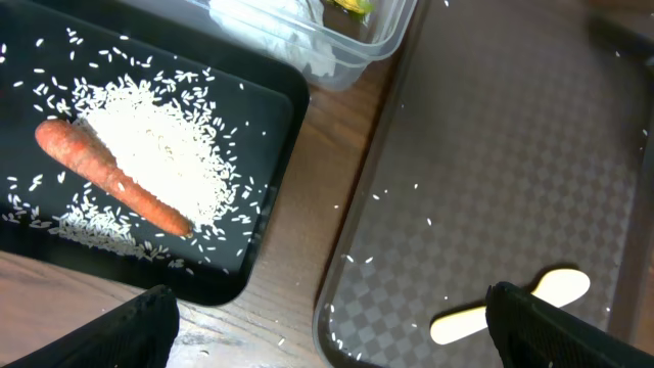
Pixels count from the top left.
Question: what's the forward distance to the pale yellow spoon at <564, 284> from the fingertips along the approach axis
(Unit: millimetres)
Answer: 168 millimetres

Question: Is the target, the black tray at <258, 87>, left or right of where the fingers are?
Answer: Left

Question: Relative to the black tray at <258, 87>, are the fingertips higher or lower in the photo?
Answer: Lower

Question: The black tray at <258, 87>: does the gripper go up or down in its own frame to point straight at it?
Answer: Up

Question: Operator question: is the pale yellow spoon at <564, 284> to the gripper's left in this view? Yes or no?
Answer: No

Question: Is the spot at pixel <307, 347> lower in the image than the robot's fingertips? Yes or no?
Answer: Yes

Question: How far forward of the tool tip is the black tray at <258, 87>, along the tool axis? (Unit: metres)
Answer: 0.222 metres

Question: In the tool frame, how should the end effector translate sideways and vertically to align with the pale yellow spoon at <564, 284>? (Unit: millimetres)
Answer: Right: 223 millimetres / down: 150 millimetres

